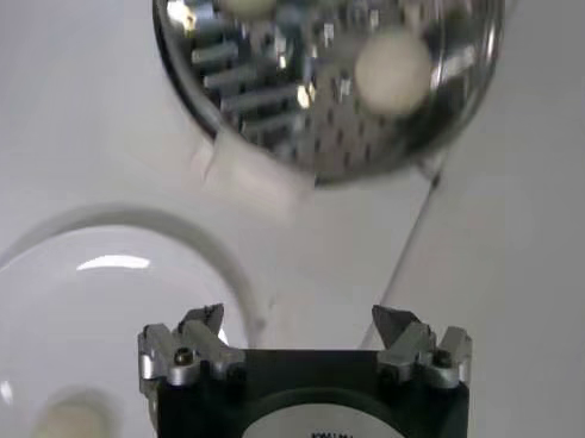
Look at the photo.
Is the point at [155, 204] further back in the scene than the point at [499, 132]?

No.

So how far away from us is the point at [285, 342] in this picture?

Looks like 20.6 inches.

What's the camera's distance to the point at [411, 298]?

Roughly 22.6 inches.

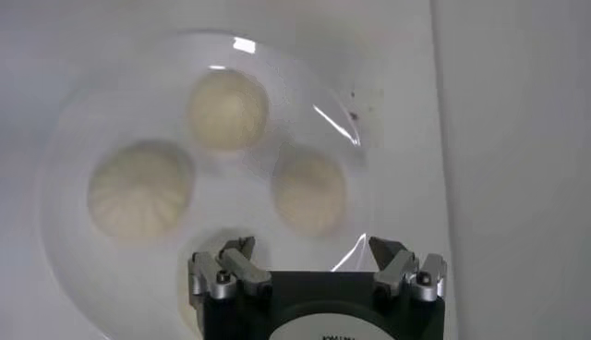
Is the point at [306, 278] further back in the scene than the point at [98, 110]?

No.

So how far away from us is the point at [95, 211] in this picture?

Looks like 10.3 inches.

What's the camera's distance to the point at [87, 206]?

Roughly 10.2 inches.

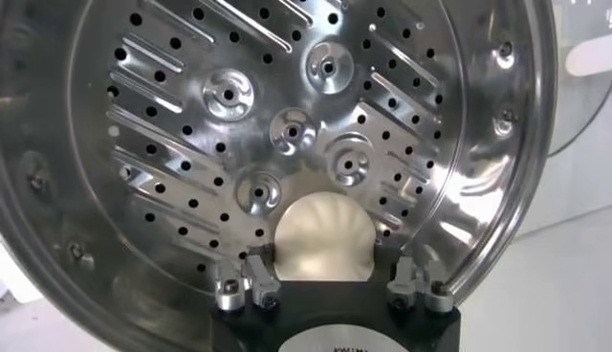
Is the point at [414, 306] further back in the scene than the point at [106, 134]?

No.

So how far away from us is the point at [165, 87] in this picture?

Looks like 7.9 inches.

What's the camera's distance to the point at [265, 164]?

Roughly 9.1 inches.

